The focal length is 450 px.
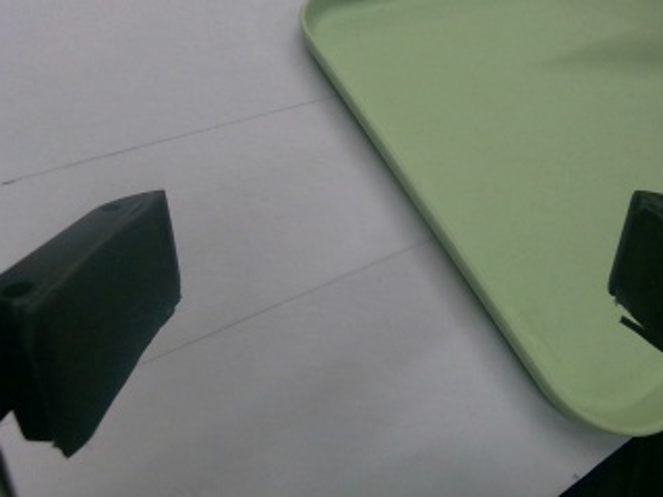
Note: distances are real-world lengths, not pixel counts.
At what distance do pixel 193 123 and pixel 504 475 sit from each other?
0.626 feet

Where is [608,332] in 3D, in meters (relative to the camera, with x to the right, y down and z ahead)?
(0.118, 0.036, 0.182)

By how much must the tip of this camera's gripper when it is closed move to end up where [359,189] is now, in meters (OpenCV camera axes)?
(0.000, -0.022, 0.094)

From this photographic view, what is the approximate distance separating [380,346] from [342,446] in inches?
1.47

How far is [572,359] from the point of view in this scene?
175 millimetres

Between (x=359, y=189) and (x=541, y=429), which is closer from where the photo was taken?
(x=541, y=429)

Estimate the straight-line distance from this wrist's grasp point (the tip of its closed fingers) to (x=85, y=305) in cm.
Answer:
6.4

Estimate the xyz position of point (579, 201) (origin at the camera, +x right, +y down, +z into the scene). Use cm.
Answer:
(12.2, -2.3, 21.2)

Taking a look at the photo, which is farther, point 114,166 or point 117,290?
point 114,166

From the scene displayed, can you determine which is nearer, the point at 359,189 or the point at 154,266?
the point at 154,266

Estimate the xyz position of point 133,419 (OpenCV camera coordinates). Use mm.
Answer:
(-63, 55, 149)

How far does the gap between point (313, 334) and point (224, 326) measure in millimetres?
32

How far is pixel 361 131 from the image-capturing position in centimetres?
21.8

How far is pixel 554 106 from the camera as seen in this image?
0.241 m

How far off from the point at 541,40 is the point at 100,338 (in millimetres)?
292

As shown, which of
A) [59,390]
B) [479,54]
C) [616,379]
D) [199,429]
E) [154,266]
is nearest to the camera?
[59,390]

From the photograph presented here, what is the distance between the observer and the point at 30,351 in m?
0.058

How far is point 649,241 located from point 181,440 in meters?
0.141

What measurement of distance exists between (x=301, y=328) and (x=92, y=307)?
106 millimetres

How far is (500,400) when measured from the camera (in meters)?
0.165

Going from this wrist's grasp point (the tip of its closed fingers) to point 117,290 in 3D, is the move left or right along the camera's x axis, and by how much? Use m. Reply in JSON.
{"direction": "left", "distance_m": 0.046}

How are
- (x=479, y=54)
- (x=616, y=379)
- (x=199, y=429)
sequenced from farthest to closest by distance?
(x=479, y=54) → (x=616, y=379) → (x=199, y=429)

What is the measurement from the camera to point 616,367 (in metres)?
0.175

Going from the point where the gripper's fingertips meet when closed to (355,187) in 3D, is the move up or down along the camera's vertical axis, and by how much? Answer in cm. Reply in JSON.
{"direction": "up", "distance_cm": 2.3}

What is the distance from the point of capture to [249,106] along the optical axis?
0.707ft

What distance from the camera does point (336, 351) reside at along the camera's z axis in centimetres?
16.6

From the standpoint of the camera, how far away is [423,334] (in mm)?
173
